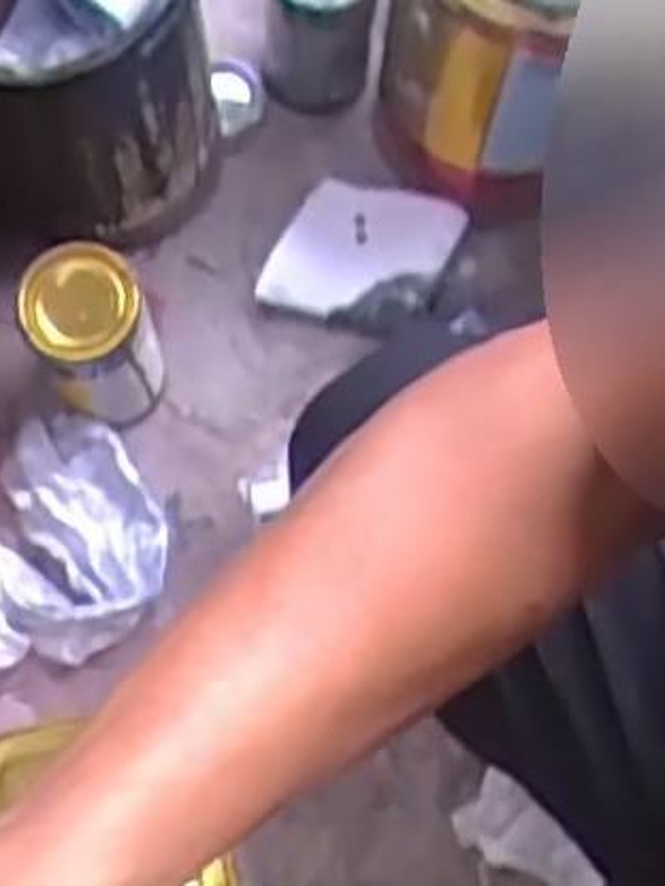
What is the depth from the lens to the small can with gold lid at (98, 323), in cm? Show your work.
Edge pixels: (56, 245), (129, 426)
Actual span parallel to the image plane ~ 11.7 cm
Apparent span = sqrt((129 - 56)**2 + (426 - 245)**2) = 195 px
Focal length ~ 1430 px
Depth = focal length * actual span / apparent span = 1430 * 11.7 / 195 = 85.8 cm
